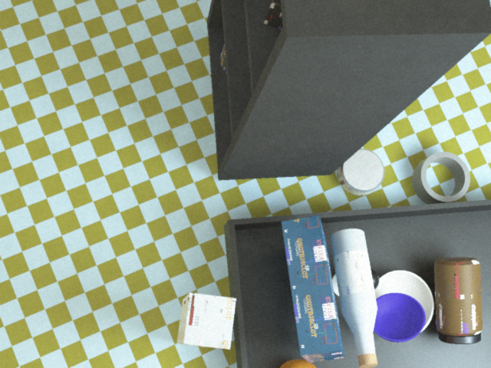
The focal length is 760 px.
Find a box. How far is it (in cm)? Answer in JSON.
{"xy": [312, 290], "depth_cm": 118.3}
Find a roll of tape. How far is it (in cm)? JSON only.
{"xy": [454, 168], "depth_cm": 145.5}
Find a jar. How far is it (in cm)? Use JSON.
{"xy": [458, 300], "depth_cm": 133.1}
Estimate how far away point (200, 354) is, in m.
1.341
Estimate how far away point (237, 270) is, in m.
1.305
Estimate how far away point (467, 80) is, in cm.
152.0
